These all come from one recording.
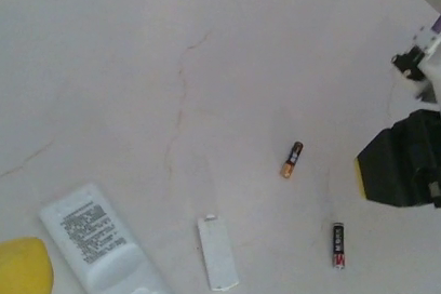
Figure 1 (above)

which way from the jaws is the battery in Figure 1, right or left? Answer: right
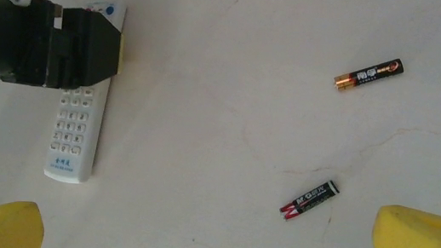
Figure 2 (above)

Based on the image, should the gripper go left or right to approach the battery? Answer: right
